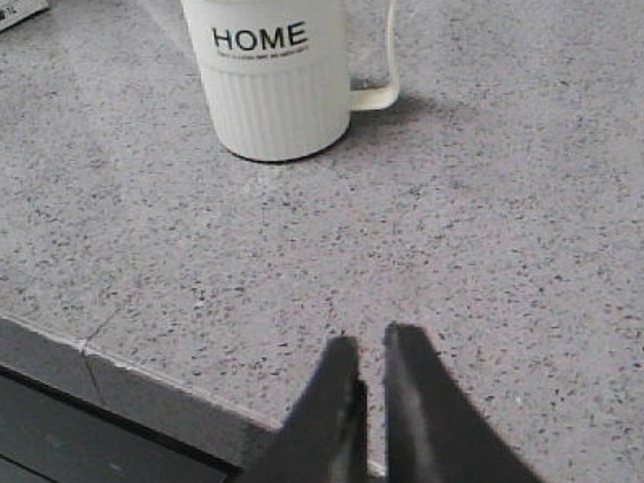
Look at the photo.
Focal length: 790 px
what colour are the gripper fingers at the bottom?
black or dark grey
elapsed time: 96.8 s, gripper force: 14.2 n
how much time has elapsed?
96.8 seconds have elapsed.
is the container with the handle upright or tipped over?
upright
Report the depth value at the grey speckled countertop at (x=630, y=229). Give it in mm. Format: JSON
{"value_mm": 339}
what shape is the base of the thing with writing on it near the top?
round
